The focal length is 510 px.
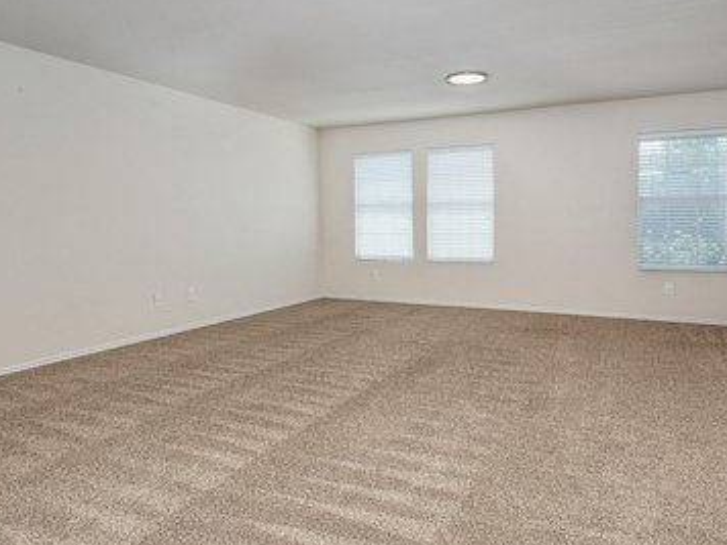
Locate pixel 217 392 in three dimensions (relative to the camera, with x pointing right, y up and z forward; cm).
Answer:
(-93, -76, 349)

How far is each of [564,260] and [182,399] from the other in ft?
14.2

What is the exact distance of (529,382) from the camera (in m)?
3.48

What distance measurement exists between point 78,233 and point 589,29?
14.2 feet

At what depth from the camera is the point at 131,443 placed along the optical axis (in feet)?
9.02

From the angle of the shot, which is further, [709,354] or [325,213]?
[325,213]

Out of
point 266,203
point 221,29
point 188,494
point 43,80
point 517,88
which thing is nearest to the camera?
point 188,494

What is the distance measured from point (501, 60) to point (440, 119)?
2.38 meters

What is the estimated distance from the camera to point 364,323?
5594mm

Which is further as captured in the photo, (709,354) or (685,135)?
(685,135)

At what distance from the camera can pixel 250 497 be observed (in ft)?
7.19

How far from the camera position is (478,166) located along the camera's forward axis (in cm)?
619

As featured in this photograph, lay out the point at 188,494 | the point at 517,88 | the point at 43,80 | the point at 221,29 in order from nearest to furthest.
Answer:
the point at 188,494
the point at 221,29
the point at 43,80
the point at 517,88

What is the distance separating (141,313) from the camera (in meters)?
5.03

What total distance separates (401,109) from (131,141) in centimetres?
288

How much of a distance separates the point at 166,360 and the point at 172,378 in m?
0.54

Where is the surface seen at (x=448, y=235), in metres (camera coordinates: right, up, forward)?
(1.13, 0.51, 6.52)

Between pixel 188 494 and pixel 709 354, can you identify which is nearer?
pixel 188 494

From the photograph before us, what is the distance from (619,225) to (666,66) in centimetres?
186

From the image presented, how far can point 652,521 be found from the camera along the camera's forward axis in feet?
6.13

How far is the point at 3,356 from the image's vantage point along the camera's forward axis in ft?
13.3

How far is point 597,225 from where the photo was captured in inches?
218

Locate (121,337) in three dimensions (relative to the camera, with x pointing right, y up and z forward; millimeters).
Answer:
(-2162, -559, 4872)
